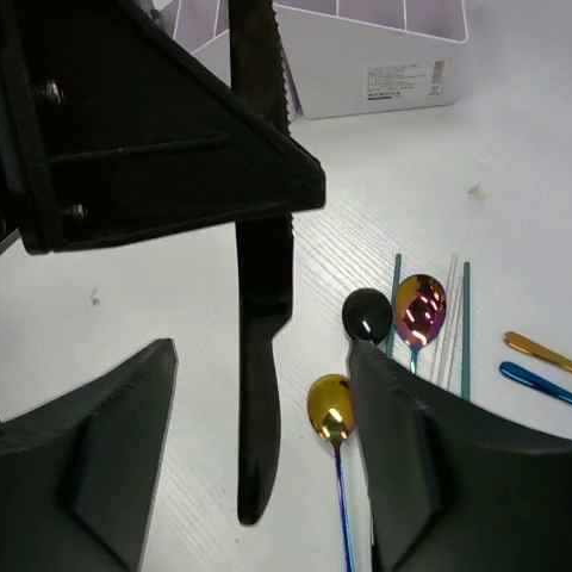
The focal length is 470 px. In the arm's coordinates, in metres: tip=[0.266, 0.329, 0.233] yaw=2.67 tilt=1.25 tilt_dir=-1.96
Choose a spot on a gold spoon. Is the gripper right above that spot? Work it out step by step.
Gold spoon: at (330, 414)
Going straight down, the gripper lands at: (332, 420)
Error right in the image ≈ -0.001 m
Error up in the image ≈ 0.004 m
Image right, in the arm's axes = (cos(yaw), sin(yaw)) = (cos(2.67), sin(2.67)) = (-0.891, 0.454)
Image up, in the arm's axes = (-sin(yaw), cos(yaw)) = (-0.454, -0.891)
Move = error right × image right + error up × image up = -0.001 × (-0.891, 0.454) + 0.004 × (-0.454, -0.891) = (-0.001, -0.004) m
New position = tip + move = (0.266, 0.329) + (-0.001, -0.004) = (0.265, 0.325) m
Distance to move = √((-0.001)² + (-0.004)²) = 0.004 m
Lined up (within 0.02 m)? 0.004 < 0.02, so yes
